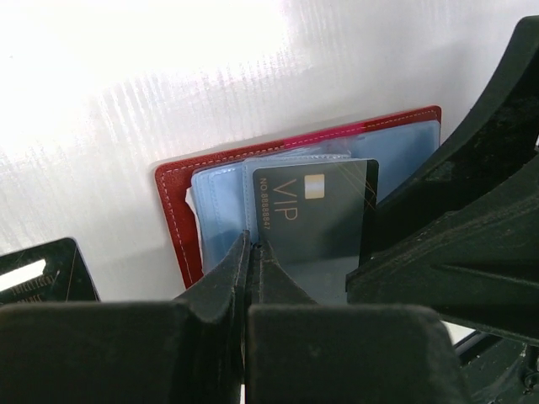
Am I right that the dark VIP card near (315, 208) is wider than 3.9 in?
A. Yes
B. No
B. No
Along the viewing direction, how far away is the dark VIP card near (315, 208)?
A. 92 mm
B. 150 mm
B. 150 mm
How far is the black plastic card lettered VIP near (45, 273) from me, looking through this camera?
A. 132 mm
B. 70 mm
A. 132 mm
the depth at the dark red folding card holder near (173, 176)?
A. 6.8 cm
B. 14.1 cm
B. 14.1 cm
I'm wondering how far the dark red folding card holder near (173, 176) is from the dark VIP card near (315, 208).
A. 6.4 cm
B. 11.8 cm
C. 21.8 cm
A. 6.4 cm
